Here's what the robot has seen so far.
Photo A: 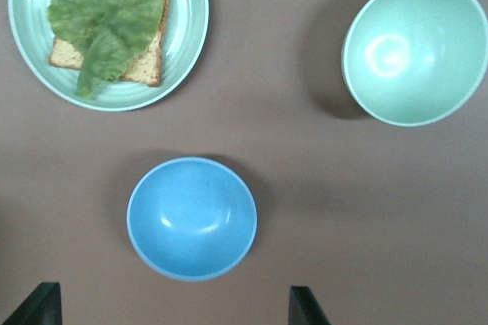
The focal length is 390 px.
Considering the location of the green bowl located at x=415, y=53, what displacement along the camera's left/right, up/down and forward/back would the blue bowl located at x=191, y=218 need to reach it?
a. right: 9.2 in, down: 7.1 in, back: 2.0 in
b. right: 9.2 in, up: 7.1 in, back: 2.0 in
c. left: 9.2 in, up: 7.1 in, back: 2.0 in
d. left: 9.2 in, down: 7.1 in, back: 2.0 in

b. right: 9.2 in, up: 7.1 in, back: 2.0 in

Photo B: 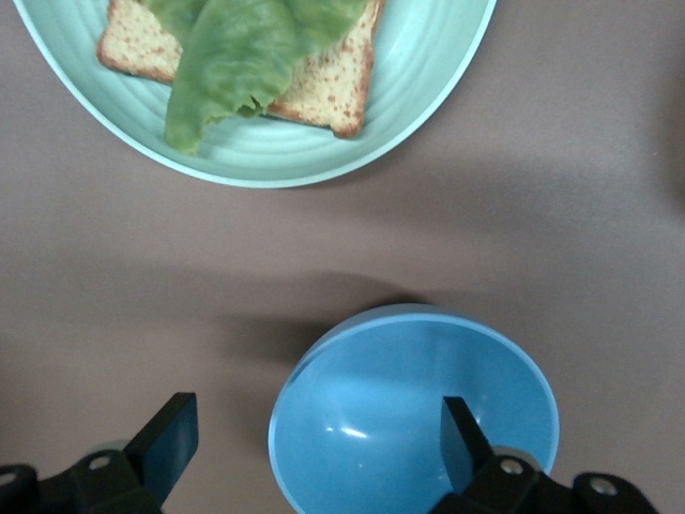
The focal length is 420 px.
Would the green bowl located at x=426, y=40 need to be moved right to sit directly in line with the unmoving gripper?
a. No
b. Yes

a. No

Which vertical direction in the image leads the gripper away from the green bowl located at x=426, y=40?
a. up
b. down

b. down

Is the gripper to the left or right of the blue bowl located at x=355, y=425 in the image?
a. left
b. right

a. left

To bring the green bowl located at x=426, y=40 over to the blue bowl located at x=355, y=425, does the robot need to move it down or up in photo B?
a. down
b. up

a. down

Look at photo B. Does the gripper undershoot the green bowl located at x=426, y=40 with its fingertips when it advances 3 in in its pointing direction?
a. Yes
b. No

b. No

